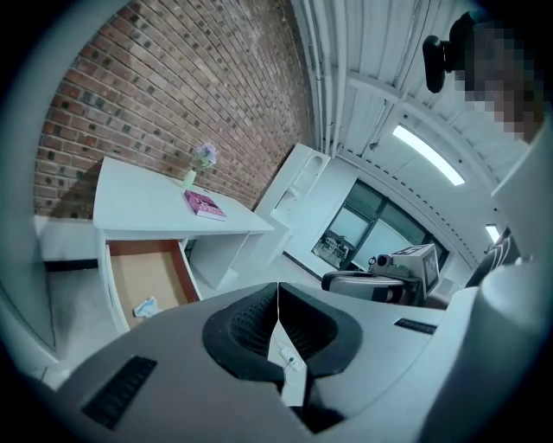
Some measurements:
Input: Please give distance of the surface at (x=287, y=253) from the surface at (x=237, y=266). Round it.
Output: 1.9 metres
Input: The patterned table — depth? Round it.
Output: I can't find the patterned table in this picture.
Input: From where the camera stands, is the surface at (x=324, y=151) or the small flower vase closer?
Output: the small flower vase
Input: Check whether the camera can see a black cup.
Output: no
